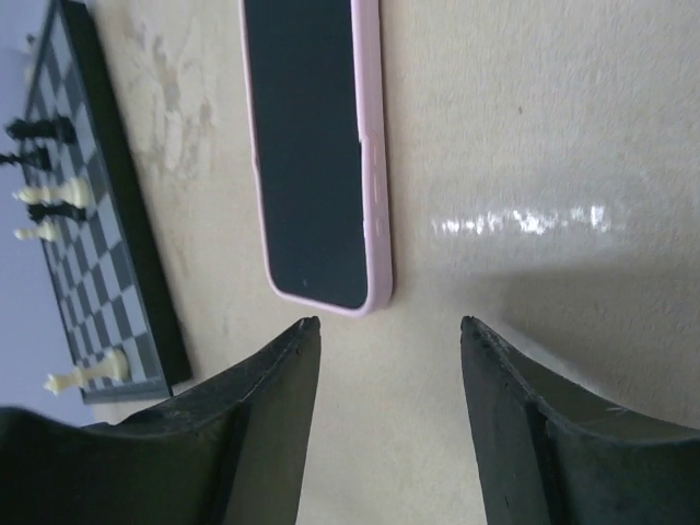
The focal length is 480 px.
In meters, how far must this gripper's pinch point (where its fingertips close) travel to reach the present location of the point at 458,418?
0.049

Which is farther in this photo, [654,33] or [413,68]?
[413,68]

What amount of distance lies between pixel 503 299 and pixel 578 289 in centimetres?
2.5

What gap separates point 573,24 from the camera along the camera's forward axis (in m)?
0.120

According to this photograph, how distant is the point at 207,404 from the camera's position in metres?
0.082

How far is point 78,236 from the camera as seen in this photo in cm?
45.2

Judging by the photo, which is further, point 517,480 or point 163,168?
point 163,168

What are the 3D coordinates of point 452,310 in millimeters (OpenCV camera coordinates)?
(37, 17, 167)

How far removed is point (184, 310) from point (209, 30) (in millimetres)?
190

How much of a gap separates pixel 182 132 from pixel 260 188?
4.36 inches

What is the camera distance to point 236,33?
23.8 centimetres

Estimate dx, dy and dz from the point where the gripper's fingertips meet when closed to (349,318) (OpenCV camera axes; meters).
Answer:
(-0.011, -0.003, 0.064)

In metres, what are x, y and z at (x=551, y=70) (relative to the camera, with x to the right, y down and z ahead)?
(0.056, -0.053, 0.126)

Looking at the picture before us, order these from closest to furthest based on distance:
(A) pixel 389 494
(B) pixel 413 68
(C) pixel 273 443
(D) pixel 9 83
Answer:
(C) pixel 273 443, (B) pixel 413 68, (A) pixel 389 494, (D) pixel 9 83

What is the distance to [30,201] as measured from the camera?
383 millimetres

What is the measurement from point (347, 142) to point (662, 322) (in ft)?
0.383

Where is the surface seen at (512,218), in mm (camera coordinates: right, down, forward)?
(50, -14, 143)

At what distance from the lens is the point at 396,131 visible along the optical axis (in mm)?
172

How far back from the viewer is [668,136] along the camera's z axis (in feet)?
0.353

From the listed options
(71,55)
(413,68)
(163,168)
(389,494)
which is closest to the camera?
(413,68)

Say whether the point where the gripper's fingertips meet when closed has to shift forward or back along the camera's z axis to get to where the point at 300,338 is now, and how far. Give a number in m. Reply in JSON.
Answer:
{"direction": "back", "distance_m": 0.027}

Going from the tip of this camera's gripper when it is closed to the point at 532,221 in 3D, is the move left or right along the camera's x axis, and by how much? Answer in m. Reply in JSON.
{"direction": "right", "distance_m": 0.043}

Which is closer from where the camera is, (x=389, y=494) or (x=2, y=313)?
(x=389, y=494)

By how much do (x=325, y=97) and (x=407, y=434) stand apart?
0.139m

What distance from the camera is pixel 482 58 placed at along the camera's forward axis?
14.2 cm

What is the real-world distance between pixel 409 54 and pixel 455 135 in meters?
0.034

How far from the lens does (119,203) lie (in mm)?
359
